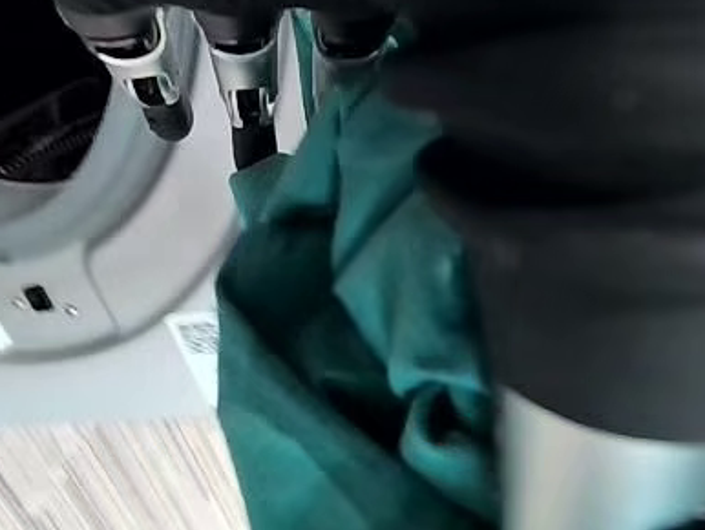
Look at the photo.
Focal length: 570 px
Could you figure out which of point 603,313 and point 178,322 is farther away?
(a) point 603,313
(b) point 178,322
b
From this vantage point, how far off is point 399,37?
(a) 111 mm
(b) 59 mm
a
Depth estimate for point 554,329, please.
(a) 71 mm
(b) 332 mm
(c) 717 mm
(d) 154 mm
a
